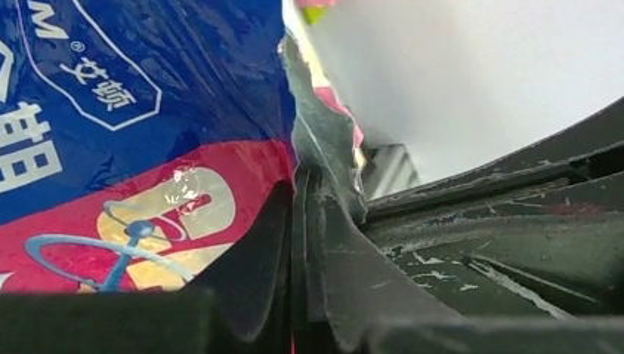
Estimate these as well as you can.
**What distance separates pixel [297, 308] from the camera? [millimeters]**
roughly 87 mm

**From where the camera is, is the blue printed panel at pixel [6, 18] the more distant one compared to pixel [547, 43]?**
nope

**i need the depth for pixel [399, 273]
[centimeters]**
roughly 9.3 cm

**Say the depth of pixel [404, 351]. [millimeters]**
roughly 36 mm

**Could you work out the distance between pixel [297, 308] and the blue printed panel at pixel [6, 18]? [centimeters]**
roughly 8.9 cm

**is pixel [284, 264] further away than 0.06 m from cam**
yep

